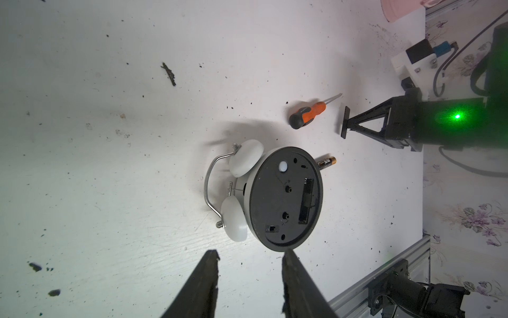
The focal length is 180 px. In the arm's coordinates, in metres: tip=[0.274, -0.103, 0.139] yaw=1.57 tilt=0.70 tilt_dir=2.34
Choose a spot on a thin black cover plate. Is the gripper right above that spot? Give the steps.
Thin black cover plate: at (345, 122)
Going straight down, the gripper lands at: (192, 202)
Gap right in the image ≈ 0.286 m
Gap up in the image ≈ 0.110 m
Image right, in the arm's axes = (cos(yaw), sin(yaw)) = (cos(1.57), sin(1.57)) = (0.001, 1.000)
Image up, in the arm's axes = (-sin(yaw), cos(yaw)) = (-1.000, 0.001)
Move = gap right * image right + gap up * image up = 0.286 * (0.001, 1.000) + 0.110 * (-1.000, 0.001) = (-0.110, 0.286) m
Target = tip + move = (0.274, -0.103) + (-0.110, 0.286) = (0.164, 0.183) m
Length of the move = sqrt((-0.110)^2 + 0.286^2) = 0.306 m
Lined up (within 0.02 m)? 0.306 >= 0.02, so no
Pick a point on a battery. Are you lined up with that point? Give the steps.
Battery: at (327, 162)
Going straight down, the gripper lands at: (192, 202)
Gap right in the image ≈ 0.227 m
Gap up in the image ≈ 0.039 m
Image right, in the arm's axes = (cos(yaw), sin(yaw)) = (cos(1.57), sin(1.57)) = (0.001, 1.000)
Image up, in the arm's axes = (-sin(yaw), cos(yaw)) = (-1.000, 0.001)
Move = gap right * image right + gap up * image up = 0.227 * (0.001, 1.000) + 0.039 * (-1.000, 0.001) = (-0.039, 0.227) m
Target = tip + move = (0.274, -0.103) + (-0.039, 0.227) = (0.235, 0.124) m
Length of the move = sqrt((-0.039)^2 + 0.227^2) = 0.230 m
Lined up (within 0.02 m)? 0.230 >= 0.02, so no
